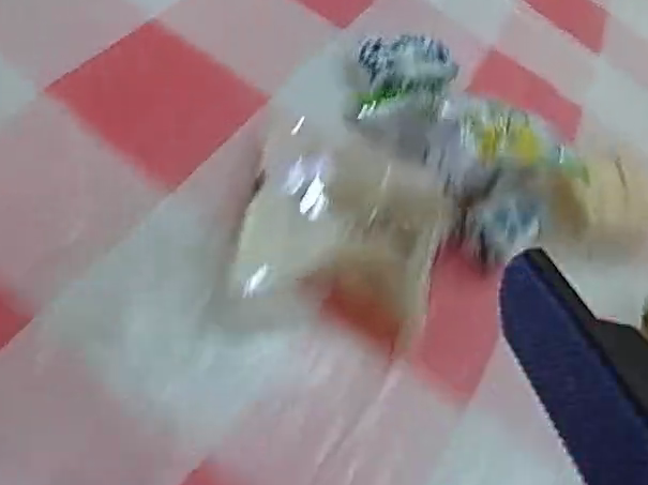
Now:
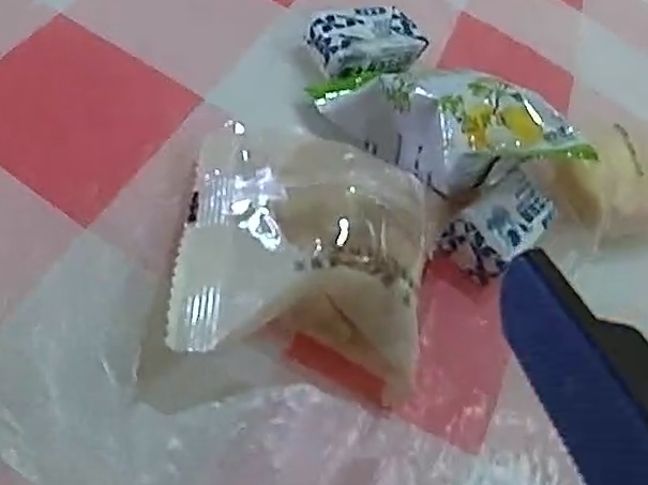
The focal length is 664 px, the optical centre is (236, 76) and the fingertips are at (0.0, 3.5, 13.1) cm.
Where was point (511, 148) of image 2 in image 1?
[515, 161]
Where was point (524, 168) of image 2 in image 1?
[525, 179]
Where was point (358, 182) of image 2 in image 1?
[390, 176]
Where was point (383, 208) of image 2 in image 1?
[408, 199]
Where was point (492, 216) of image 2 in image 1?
[496, 214]
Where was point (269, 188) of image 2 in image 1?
[320, 171]
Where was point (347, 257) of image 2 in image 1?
[375, 235]
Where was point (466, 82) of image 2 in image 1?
[485, 106]
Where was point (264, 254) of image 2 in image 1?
[310, 225]
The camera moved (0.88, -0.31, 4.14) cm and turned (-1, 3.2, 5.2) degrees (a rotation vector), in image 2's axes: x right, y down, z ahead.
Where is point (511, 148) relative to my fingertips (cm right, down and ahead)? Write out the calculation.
Same point in image 1: (515, 161)
Lens distortion: too large to triangulate
Depth ≈ 16.7 cm
Right of the camera ≈ 7.4 cm
Down from the camera ≈ 1.9 cm
Offset = (right, down, depth) - fingertips = (7.4, 1.9, 16.7) - (0.0, 3.5, 13.1) = (7.4, -1.6, 3.6) cm
Would closing now pinch that exact spot? no
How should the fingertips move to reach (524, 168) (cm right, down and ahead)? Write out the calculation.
Same point in image 1: (525, 179)
Lens distortion: too large to triangulate
Depth ≈ 18.1 cm
Right of the camera ≈ 8.5 cm
Down from the camera ≈ 2.7 cm
Offset = (right, down, depth) - fingertips = (8.5, 2.7, 18.1) - (0.0, 3.5, 13.1) = (8.5, -0.8, 5.0) cm
Would closing now pinch that exact spot? no
